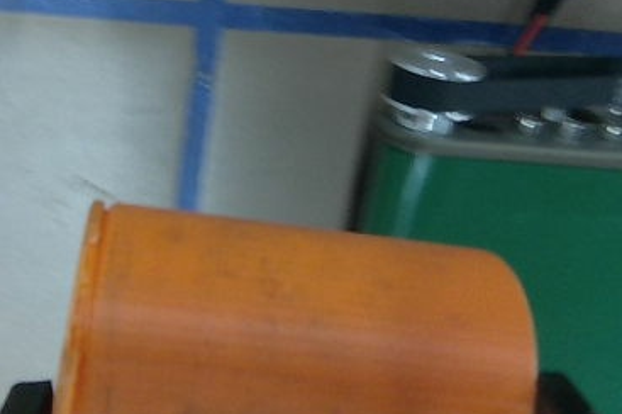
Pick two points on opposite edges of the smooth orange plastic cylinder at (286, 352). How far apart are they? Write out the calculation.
Actual size ≈ 8.2 cm
Opposite edges: (70, 326), (534, 382)
Apparent size = √((534 − 70)² + (382 − 326)²) = 467 px
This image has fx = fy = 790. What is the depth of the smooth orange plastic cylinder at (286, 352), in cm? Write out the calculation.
Depth = focal length × actual size / apparent size = 790 × 8.2 / 467 = 13.9 cm
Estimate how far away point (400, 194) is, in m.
0.249
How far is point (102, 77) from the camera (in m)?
0.300
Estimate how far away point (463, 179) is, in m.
0.247
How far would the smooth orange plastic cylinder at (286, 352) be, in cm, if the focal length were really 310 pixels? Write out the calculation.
Depth = focal length × actual size / apparent size = 310 × 8.2 / 467 = 5.4 cm
